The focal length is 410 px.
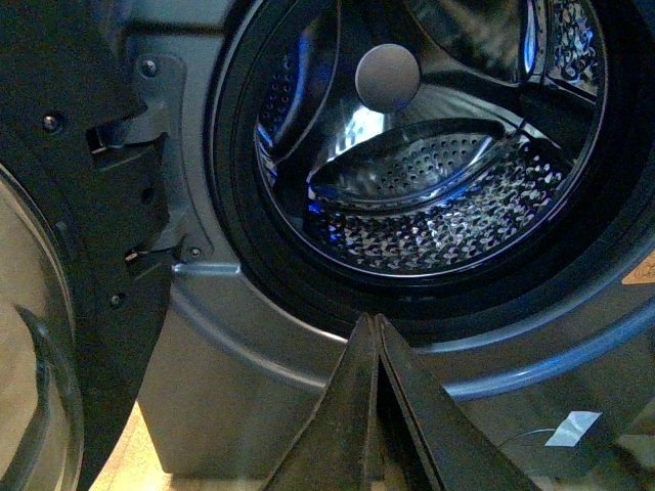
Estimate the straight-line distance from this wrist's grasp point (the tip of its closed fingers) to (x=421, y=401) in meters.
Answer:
0.033

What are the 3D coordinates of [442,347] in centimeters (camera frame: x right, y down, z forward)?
(11.8, 9.7, 41.4)

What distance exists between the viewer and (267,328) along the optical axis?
0.393 metres

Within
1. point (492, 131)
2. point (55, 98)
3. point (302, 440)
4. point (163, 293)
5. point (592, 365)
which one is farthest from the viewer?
point (492, 131)

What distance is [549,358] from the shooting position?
0.418 metres

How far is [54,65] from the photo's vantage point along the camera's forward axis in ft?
0.637

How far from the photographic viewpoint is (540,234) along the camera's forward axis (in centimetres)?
42.6

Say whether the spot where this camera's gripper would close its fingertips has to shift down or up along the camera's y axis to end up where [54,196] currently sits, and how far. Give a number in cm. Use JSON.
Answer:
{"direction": "up", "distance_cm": 4.9}

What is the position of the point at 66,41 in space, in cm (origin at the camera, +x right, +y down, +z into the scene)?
(-12.7, -10.2, 19.6)

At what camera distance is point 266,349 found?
40.7 centimetres

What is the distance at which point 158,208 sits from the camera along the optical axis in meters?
0.285

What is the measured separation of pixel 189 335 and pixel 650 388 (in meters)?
0.505

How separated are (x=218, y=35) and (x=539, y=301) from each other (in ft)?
1.159

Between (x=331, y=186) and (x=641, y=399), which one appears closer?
(x=641, y=399)

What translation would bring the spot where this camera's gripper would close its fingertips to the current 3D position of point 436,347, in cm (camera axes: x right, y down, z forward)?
(10.3, 7.6, 31.4)

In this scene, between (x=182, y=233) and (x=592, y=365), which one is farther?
(x=592, y=365)

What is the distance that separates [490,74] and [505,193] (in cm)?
20.5

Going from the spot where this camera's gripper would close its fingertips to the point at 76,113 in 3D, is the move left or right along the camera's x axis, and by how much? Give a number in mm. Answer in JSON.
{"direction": "left", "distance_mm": 138}

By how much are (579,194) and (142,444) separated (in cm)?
64.7

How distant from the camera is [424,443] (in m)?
0.062

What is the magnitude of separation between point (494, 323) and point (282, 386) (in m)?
0.227

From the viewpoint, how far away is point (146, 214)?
0.273m

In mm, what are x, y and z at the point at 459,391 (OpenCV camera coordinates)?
(141, 150, 436)

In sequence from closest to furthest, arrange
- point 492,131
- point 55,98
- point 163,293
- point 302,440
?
1. point 302,440
2. point 55,98
3. point 163,293
4. point 492,131

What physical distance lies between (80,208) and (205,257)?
0.425ft

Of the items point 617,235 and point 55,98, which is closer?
point 55,98

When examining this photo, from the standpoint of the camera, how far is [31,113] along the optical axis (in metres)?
0.189
